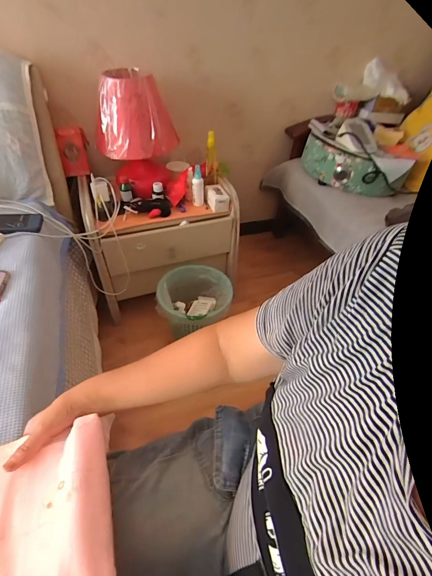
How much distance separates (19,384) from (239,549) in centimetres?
41.6

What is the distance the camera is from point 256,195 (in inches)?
62.89

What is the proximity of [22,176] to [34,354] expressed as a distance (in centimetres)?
60.8

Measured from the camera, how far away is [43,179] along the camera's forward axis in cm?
92.0

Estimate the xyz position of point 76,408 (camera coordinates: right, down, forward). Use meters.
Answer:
(-0.194, 0.168, 0.434)

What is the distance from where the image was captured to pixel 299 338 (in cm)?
32.7

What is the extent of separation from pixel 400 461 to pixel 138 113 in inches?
40.47

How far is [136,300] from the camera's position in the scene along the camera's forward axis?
1211mm

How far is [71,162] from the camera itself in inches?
44.20

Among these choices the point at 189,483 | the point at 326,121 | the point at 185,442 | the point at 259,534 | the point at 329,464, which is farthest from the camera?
the point at 326,121

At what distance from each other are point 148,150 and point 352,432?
0.958 metres

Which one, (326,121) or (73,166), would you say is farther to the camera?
(326,121)

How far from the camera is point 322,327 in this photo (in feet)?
0.968

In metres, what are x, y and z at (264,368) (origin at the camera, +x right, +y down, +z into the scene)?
(0.066, 0.110, 0.421)

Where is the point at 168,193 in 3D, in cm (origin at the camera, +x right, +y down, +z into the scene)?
(-16.8, -33.6, 110.6)

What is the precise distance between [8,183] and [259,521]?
3.337ft

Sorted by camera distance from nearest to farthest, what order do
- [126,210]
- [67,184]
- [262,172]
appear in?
1. [126,210]
2. [67,184]
3. [262,172]

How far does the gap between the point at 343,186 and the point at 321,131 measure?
234 millimetres

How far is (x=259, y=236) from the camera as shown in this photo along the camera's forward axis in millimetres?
1689

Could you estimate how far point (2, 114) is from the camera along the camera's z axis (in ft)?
2.716

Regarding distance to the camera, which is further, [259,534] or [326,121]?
[326,121]

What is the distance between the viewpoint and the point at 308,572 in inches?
9.68
